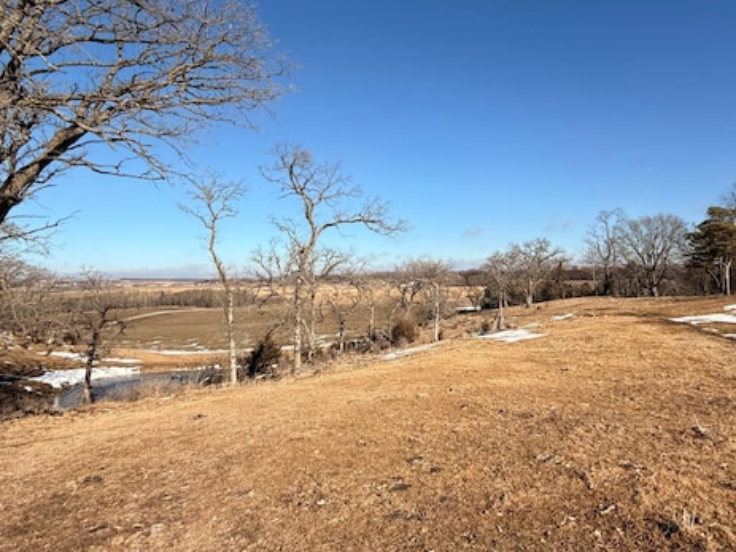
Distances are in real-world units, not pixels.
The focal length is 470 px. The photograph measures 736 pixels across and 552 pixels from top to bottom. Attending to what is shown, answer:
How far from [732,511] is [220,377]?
23261mm

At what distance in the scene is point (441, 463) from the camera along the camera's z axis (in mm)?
4639

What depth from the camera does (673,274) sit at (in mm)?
52570

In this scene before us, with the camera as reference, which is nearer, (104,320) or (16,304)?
(16,304)

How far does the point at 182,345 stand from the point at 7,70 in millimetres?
52478

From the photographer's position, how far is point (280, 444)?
5.63 metres

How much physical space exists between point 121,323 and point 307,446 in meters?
23.8

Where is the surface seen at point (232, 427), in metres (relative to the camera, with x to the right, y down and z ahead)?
(-1.84, 2.08, 6.67)

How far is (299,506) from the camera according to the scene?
13.0 ft

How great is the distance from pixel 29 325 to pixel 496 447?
18.0 feet

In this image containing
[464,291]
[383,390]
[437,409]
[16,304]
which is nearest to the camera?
[16,304]

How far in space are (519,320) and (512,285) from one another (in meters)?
24.7

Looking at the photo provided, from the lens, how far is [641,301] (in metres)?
32.9

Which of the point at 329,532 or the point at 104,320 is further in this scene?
the point at 104,320

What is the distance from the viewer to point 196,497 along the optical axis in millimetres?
4354

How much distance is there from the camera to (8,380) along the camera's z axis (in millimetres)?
30065

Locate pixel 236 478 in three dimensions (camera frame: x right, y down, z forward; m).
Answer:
(-1.27, 1.97, 4.73)

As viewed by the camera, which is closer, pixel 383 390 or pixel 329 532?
pixel 329 532

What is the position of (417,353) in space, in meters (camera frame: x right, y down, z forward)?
(1.50, 2.31, 13.97)

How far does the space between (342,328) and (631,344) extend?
20249 mm

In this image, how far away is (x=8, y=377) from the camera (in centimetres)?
3129

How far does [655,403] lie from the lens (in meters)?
6.09

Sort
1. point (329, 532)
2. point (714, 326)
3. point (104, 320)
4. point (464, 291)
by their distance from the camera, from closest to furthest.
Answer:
point (329, 532), point (714, 326), point (104, 320), point (464, 291)
